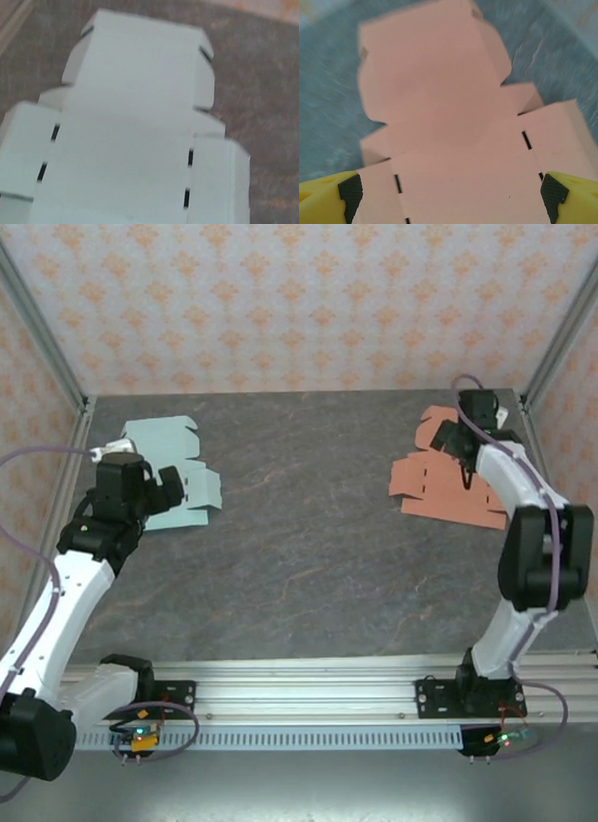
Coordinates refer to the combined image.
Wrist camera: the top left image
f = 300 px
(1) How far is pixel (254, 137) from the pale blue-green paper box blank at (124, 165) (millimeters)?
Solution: 171 mm.
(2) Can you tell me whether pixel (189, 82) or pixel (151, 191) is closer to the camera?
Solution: Pixel (151, 191).
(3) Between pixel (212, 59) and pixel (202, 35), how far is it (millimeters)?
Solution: 37 mm.
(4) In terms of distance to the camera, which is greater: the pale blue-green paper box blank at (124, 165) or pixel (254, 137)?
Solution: Pixel (254, 137).
